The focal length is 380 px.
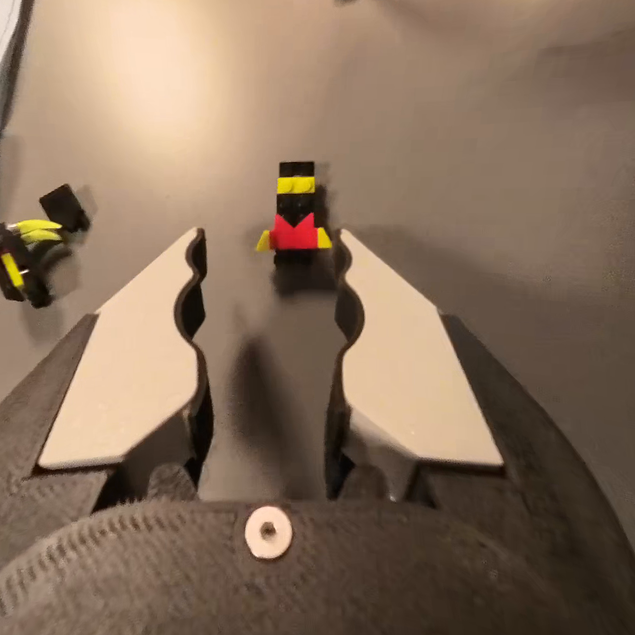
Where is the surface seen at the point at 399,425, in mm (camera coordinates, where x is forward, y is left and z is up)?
(73, -14, -18)

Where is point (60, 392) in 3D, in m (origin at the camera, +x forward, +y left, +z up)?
(0.070, 0.050, -0.014)

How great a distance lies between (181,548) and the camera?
0.051 meters

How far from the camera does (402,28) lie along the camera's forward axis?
0.619 feet

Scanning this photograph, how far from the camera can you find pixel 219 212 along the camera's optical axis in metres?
0.170

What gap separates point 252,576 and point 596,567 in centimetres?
4.6

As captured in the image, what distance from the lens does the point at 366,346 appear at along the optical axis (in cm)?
8.8

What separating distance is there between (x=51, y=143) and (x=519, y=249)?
0.763 feet

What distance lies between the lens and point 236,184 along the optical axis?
6.79 inches

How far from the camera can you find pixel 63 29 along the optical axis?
7.55 inches

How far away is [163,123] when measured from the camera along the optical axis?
17.9cm

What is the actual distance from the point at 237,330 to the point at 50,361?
87 millimetres

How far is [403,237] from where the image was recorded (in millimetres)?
167

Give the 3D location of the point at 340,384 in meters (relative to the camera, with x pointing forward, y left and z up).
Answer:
(0.081, -0.004, -0.013)

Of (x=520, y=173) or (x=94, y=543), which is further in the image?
(x=520, y=173)

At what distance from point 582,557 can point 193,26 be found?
0.850 feet

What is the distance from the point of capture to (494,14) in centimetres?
18.9

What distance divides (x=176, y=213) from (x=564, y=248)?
0.167 m
